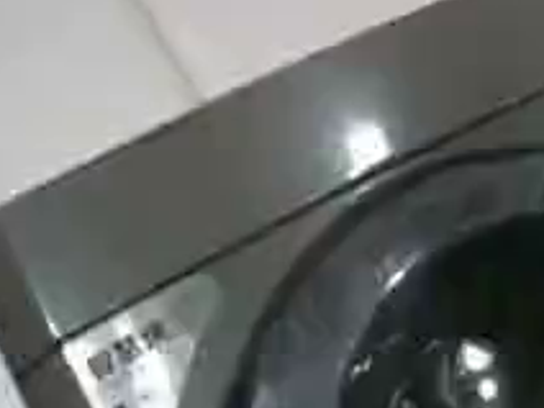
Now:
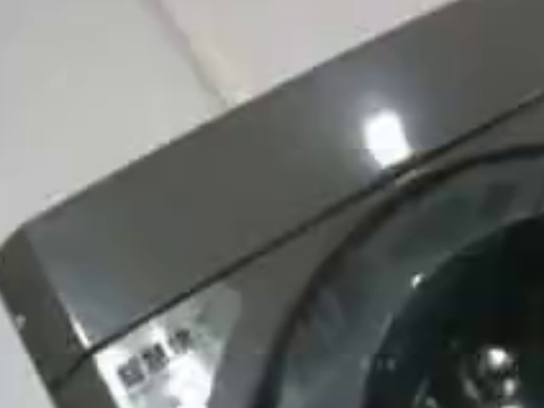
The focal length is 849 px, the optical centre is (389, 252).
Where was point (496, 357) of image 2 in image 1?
[475, 361]
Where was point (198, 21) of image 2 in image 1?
[180, 22]
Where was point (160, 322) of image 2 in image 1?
[131, 314]
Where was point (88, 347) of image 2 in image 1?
[58, 337]
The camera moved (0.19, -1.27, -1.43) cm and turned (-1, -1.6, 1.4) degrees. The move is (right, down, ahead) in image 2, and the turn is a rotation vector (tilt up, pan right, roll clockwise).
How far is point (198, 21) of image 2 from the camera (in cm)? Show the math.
Match in image 1: (180, 22)
Lens distortion: small
With the camera's turn undone = (180, 22) rotated by (1, 1.6, -1.4) degrees = (198, 12)
Disparity in y = 12 - 21 = -9 px, too small to triangulate
Estimated depth: about 180.4 cm
